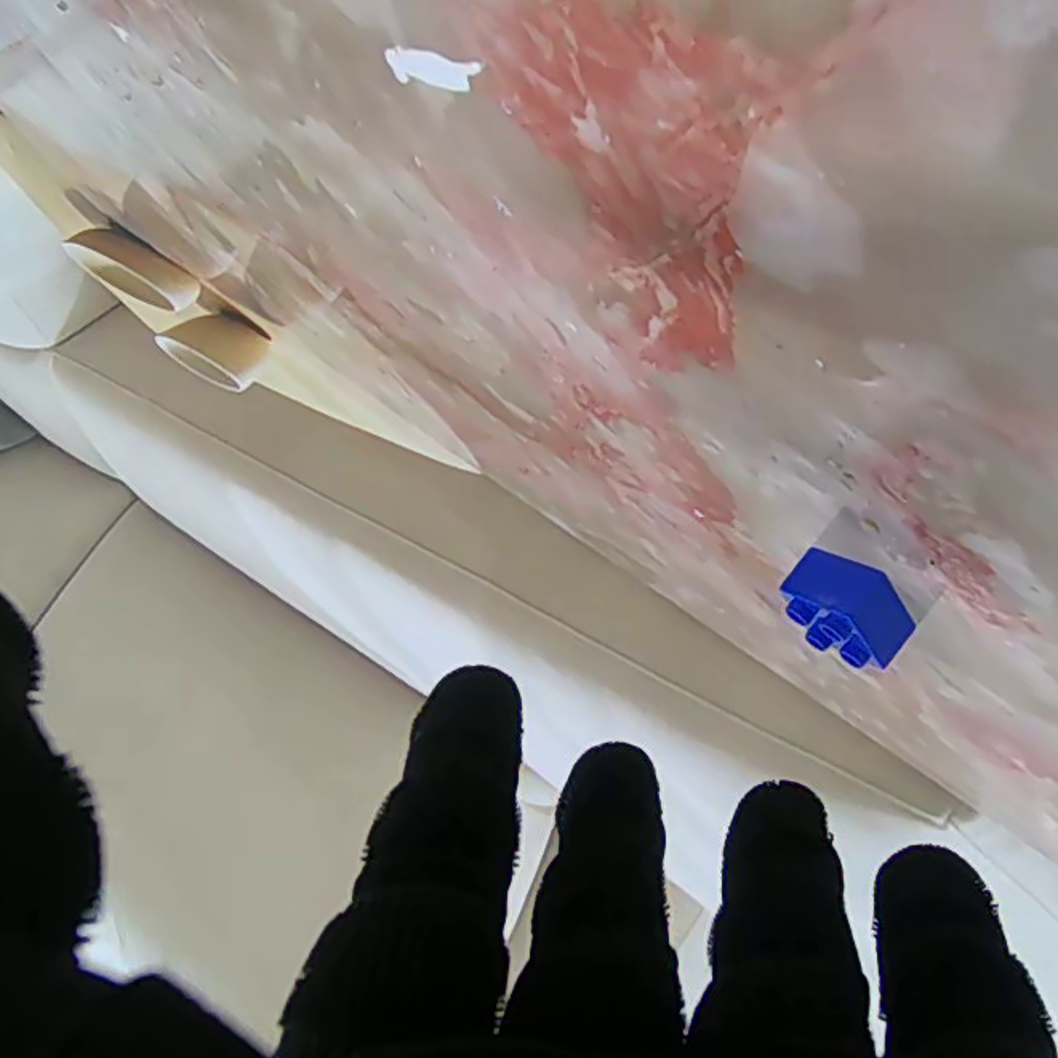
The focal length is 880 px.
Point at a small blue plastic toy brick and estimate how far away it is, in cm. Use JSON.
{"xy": [839, 596], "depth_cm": 27.5}
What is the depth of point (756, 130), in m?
0.156
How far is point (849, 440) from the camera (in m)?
0.218
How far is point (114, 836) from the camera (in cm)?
52.3
